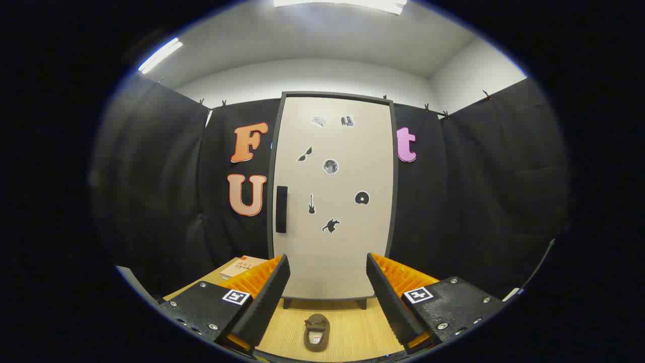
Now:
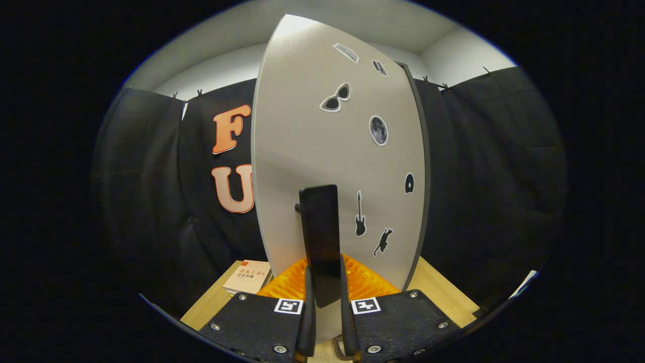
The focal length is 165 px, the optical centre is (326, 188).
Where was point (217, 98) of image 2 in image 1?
[239, 111]
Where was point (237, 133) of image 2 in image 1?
[254, 147]
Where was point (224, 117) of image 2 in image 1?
[244, 131]
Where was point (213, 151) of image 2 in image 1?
[231, 159]
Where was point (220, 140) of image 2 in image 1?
[238, 151]
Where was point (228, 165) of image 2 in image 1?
[242, 173]
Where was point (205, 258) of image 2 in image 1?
[206, 251]
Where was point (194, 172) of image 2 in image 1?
[211, 175]
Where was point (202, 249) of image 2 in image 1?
[206, 240]
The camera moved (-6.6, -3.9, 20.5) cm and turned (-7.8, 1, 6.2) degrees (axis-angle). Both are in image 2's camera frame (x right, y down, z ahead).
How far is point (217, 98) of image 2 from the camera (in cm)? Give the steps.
Same point in image 1: (239, 111)
Lens distortion: too large to triangulate
Estimated depth ≈ 71.6 cm
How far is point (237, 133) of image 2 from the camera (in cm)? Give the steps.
Same point in image 1: (254, 147)
Lens distortion: too large to triangulate
Estimated depth ≈ 75.1 cm
